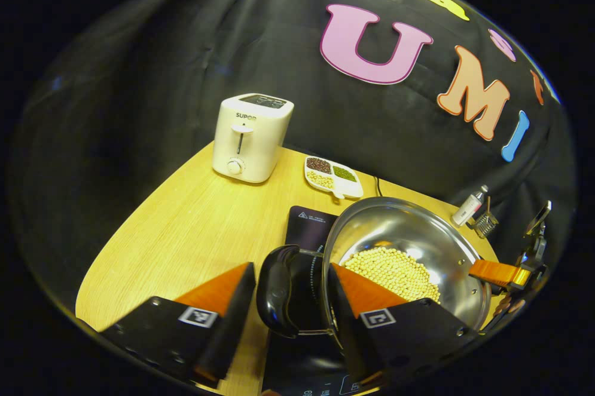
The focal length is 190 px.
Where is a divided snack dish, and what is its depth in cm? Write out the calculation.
Position in the image: (333, 177)
Edge pixels: (304, 165), (363, 192)
Apparent span = √((363 - 304)² + (192 - 165)²) = 65 px
Real span ≈ 16.7 cm
Distance = focal length · real span / apparent span = 190 · 16.7 / 65 = 48.8 cm
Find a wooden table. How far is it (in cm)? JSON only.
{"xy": [190, 229], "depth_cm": 22.0}
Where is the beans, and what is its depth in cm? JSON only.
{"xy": [391, 272], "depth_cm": 19.4}
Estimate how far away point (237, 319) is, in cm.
7.0
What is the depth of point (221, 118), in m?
0.281
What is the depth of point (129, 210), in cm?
45.0
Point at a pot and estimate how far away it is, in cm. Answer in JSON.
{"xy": [423, 246], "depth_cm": 22.0}
